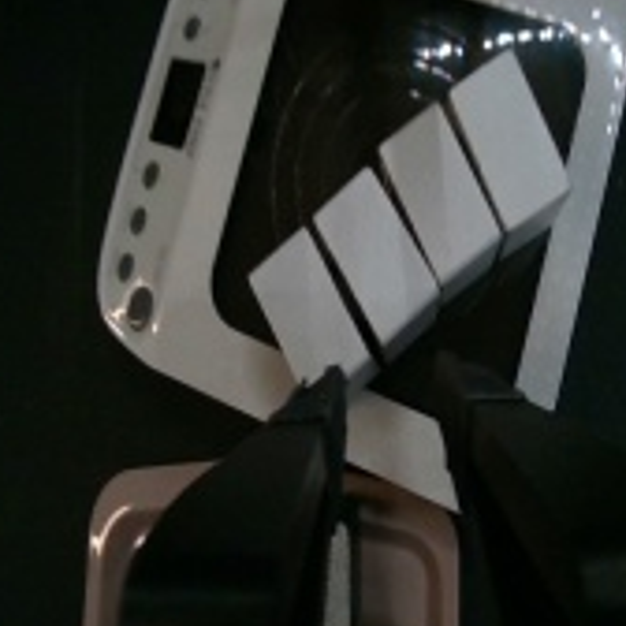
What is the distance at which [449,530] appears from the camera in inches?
8.38

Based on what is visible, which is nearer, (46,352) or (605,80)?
(605,80)

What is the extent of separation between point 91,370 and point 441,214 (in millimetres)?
162

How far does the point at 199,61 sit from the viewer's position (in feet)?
0.75

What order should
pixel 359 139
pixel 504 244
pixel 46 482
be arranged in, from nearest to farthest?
pixel 504 244, pixel 359 139, pixel 46 482

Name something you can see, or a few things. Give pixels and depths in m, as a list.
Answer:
- white sushi roll (426, 217): 0.168 m
- white kitchen scale (221, 68): 0.223 m

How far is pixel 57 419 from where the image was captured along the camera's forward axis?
0.837 ft

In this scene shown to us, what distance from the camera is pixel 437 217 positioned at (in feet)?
0.55

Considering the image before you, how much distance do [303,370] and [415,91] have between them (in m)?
0.09

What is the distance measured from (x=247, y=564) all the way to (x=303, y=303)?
0.349 ft

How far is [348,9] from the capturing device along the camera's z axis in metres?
0.22

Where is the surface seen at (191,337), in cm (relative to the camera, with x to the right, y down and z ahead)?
(-4.3, 0.7, 21.7)

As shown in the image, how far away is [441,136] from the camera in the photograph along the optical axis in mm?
168

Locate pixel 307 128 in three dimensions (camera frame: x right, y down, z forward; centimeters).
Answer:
(-0.2, -5.1, 21.6)

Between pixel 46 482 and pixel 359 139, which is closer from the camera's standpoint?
pixel 359 139

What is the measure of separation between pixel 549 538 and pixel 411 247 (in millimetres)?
98

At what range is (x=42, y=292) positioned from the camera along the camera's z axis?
26.3cm

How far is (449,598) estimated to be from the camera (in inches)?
8.36
